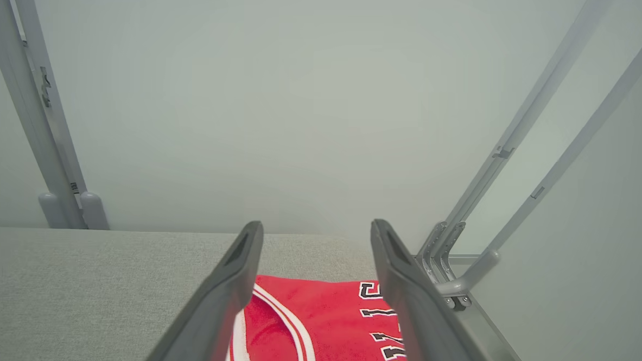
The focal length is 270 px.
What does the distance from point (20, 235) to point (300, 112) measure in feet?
1.389

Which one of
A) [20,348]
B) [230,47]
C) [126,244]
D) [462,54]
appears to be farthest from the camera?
[462,54]

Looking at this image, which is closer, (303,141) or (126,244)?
(126,244)

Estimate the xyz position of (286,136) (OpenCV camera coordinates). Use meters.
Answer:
(-0.063, -0.079, 0.492)

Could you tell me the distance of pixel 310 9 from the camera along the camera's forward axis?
1.280 ft

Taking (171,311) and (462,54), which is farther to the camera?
(462,54)

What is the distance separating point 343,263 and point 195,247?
0.701 feet

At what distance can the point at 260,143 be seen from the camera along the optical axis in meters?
0.489

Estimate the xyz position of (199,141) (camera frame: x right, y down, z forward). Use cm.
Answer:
(-21.2, -6.7, 46.5)

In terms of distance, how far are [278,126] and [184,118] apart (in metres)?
0.153

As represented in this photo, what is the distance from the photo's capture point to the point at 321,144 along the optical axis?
1.687 ft

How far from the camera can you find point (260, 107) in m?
0.456

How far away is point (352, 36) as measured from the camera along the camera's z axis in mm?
428

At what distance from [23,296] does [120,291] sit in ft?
0.291

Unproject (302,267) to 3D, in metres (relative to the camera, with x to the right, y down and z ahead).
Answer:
(-0.027, 0.123, 0.369)

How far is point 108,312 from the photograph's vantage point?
25.3 cm

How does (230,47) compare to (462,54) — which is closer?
(230,47)

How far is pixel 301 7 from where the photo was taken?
38.7cm

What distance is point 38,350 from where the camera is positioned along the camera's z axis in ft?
0.678

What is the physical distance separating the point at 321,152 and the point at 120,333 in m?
0.401

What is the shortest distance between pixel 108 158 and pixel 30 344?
12.85 inches

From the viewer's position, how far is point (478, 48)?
0.485 m

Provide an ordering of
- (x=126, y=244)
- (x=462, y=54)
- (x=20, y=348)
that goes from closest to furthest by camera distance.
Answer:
(x=20, y=348)
(x=126, y=244)
(x=462, y=54)
